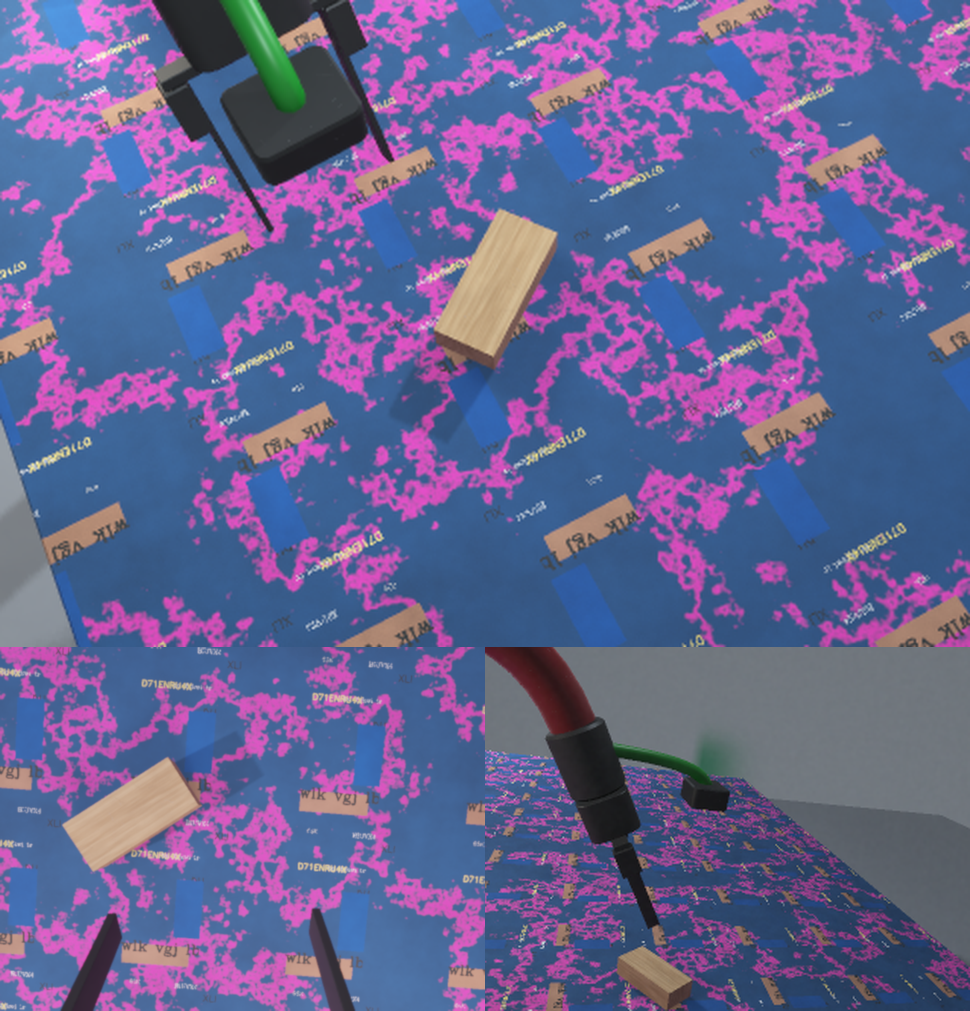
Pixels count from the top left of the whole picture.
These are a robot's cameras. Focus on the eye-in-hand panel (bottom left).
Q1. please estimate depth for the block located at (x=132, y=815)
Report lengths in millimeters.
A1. 276 mm.

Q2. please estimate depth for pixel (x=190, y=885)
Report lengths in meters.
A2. 0.308 m.

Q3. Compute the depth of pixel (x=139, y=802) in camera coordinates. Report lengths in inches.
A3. 10.9 in.

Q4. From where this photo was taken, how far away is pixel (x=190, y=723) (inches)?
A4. 11.8 in.

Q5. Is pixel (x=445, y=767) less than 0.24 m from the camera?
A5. No.

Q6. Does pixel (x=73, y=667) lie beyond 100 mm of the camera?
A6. Yes.

